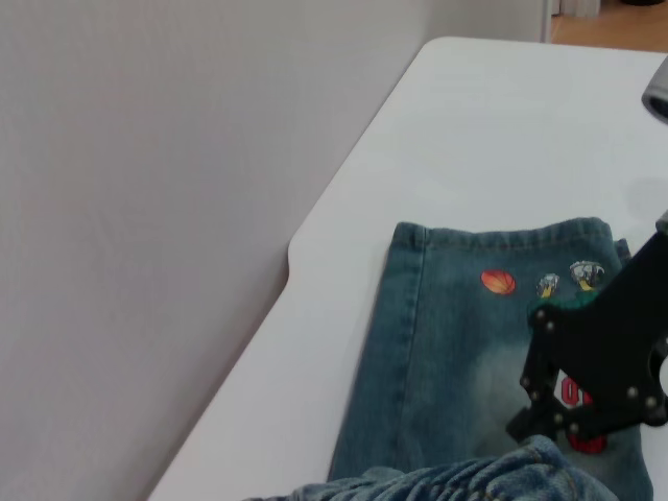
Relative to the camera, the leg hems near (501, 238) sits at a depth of 22.0 inches.
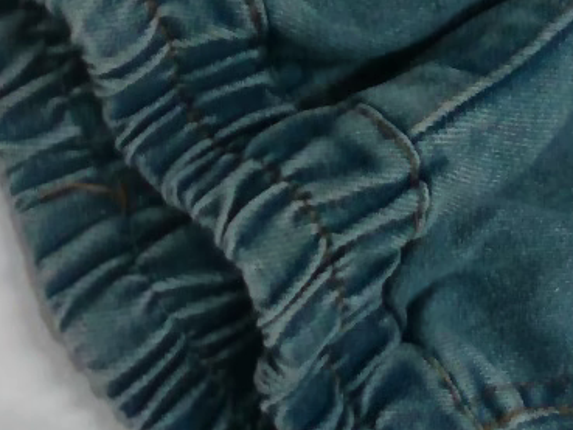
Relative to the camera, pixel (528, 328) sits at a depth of 8.5 inches.
